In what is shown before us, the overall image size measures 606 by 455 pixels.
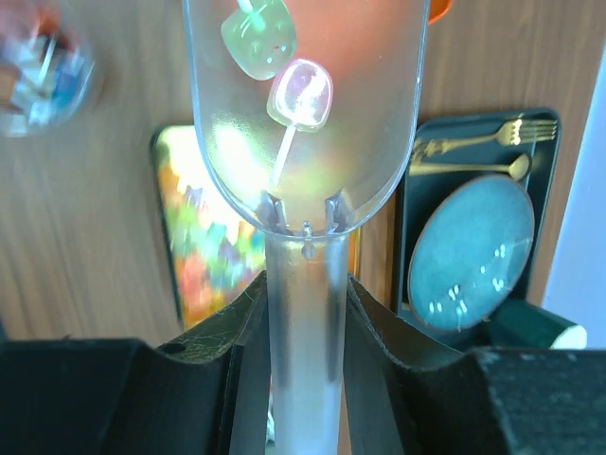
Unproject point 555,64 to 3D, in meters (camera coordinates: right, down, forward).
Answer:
(0.304, -0.209, 0.456)

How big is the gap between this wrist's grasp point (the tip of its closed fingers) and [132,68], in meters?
0.235

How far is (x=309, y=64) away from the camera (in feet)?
0.321

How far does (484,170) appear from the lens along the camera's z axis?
1.489 feet

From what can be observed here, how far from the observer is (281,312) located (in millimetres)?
118

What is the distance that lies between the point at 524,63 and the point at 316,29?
446 millimetres

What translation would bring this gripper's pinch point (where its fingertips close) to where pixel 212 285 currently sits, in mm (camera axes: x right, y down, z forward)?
(-89, 30, 196)

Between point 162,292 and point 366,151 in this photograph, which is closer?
point 366,151

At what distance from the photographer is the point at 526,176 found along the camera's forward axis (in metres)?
0.489

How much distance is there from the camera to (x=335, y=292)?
0.118m

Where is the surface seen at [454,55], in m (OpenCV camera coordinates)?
(0.153, -0.189, 0.392)

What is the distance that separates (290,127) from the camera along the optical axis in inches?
4.01

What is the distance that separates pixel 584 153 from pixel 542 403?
2.099 feet

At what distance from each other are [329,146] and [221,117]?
0.031 metres

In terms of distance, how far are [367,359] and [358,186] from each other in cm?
5.0

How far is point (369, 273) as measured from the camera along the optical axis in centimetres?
44.2

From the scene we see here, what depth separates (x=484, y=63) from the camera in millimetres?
411

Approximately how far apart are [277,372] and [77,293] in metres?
0.269

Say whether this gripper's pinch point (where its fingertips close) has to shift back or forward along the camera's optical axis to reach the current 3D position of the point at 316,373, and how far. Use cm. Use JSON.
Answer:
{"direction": "back", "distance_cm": 2.7}

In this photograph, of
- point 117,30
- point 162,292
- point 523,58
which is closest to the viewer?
point 117,30

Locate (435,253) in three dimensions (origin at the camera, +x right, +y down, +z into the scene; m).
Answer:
(0.154, 0.025, 0.462)

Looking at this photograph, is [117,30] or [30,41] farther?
[117,30]

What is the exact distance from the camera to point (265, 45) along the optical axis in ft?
0.316

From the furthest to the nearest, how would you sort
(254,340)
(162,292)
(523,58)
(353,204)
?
1. (523,58)
2. (162,292)
3. (353,204)
4. (254,340)

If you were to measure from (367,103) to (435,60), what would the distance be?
0.335 meters

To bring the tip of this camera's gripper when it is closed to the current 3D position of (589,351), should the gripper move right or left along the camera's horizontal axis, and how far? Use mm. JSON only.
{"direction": "right", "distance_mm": 28}

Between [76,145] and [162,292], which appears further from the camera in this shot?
[162,292]
